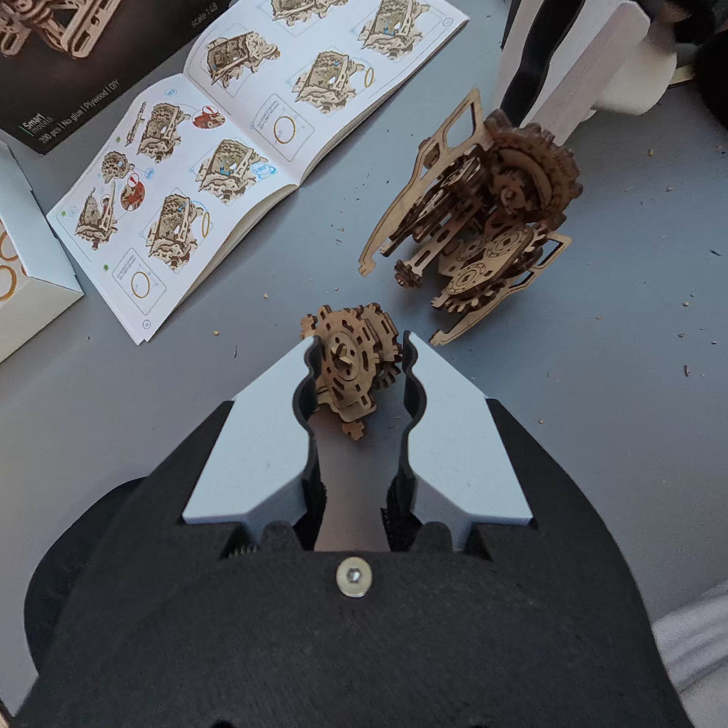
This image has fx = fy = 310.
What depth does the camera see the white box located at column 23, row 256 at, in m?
0.196 m
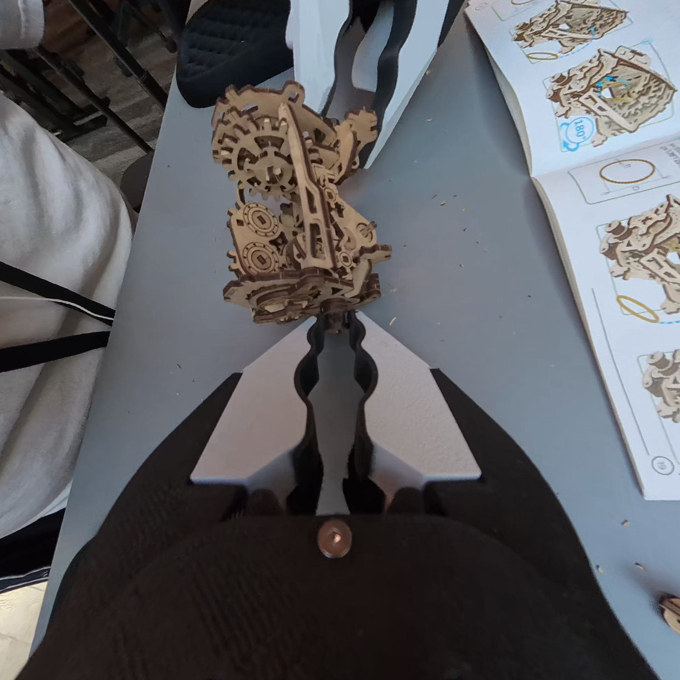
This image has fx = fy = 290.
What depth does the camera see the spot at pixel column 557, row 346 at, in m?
0.128 m
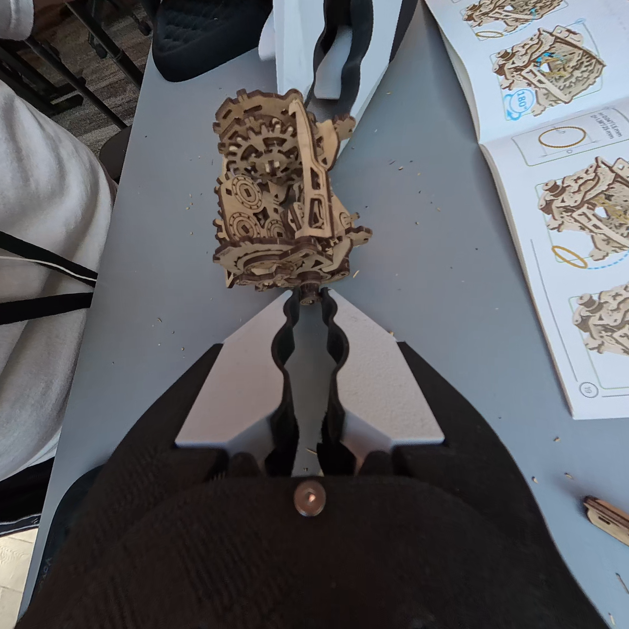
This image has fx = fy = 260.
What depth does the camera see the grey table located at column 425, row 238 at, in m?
0.153 m
